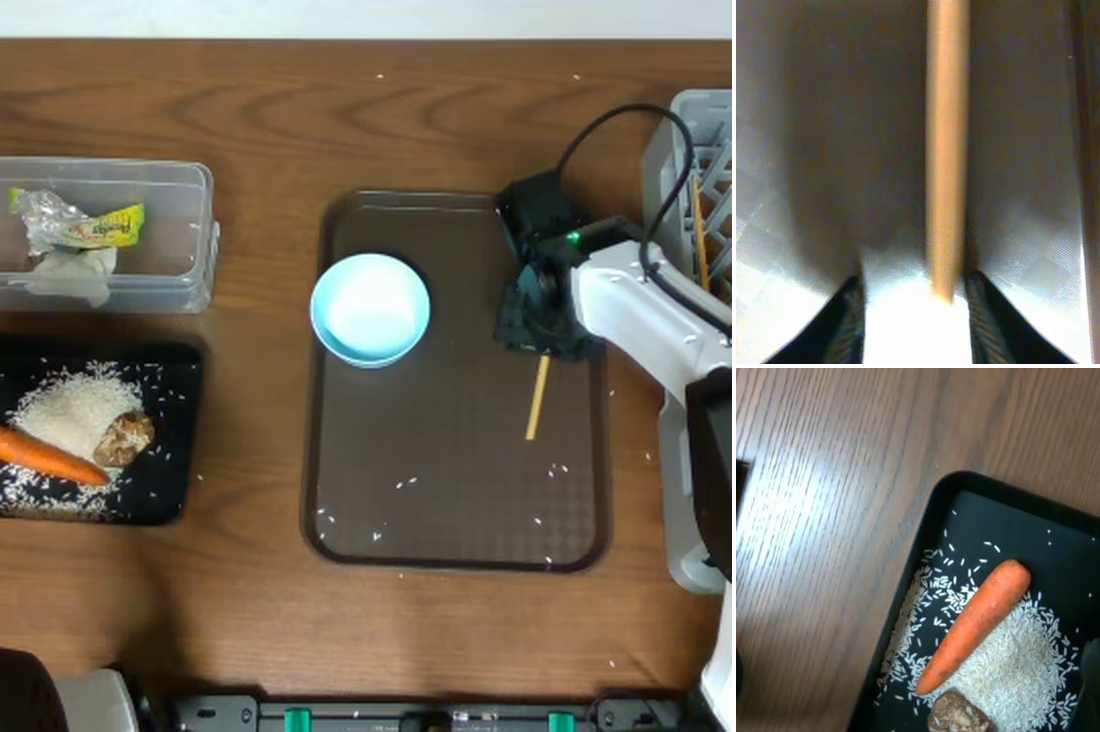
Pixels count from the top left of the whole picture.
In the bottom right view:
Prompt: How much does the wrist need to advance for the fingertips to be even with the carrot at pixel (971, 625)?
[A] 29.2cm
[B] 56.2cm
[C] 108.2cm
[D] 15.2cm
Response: D

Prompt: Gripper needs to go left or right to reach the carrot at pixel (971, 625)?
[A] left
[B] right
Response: B

